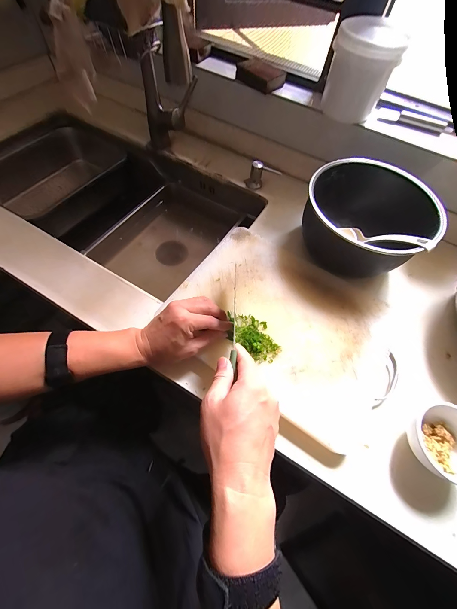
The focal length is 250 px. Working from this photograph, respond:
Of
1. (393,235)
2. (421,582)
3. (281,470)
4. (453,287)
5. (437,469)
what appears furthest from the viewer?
(281,470)

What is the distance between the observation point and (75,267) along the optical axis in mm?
481

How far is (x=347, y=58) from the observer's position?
1.472ft

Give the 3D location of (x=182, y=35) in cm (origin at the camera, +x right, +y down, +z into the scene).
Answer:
(-7.1, -41.5, 38.7)

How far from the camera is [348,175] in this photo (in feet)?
1.664

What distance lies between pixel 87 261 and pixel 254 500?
18.95 inches

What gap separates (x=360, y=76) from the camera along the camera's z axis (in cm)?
45.9

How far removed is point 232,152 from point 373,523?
121.8cm

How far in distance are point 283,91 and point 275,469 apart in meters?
1.284

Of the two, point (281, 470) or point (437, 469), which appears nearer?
point (437, 469)

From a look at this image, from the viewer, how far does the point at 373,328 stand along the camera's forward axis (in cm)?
43.2

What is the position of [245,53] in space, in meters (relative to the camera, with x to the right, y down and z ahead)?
(0.044, -0.646, 0.643)

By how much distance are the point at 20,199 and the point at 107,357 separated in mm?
689

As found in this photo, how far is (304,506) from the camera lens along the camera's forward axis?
96.4 cm

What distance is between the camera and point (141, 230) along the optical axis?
0.690 meters

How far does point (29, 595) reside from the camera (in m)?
0.200

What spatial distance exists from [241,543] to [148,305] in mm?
349

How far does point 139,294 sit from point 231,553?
37.8cm

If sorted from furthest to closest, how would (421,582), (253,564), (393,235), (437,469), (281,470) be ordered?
(281,470) > (421,582) > (393,235) > (437,469) > (253,564)

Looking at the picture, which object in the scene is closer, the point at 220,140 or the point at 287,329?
the point at 287,329

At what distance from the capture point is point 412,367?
408 mm

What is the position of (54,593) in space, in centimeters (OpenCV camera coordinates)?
(-14.6, 24.3, 21.0)

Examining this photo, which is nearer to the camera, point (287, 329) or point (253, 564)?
point (253, 564)
